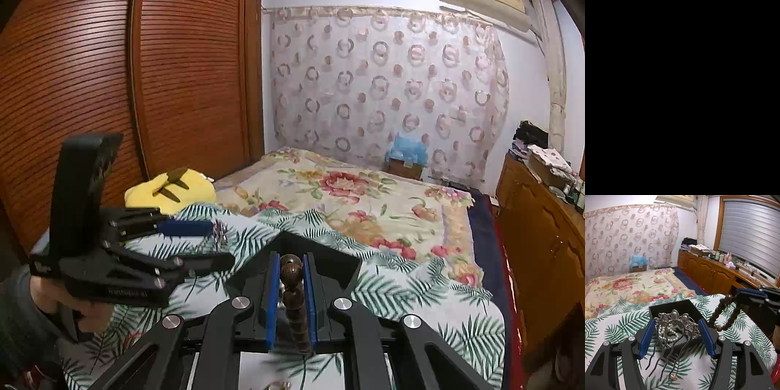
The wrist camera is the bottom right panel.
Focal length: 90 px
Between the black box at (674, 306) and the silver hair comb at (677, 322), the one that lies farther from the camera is the black box.
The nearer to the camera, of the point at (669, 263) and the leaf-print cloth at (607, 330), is the leaf-print cloth at (607, 330).
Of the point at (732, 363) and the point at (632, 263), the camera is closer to the point at (732, 363).
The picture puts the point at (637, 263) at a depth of 66.0 inches.
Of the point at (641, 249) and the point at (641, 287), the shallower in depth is the point at (641, 287).
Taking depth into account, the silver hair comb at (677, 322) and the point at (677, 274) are 48.7 inches apart.
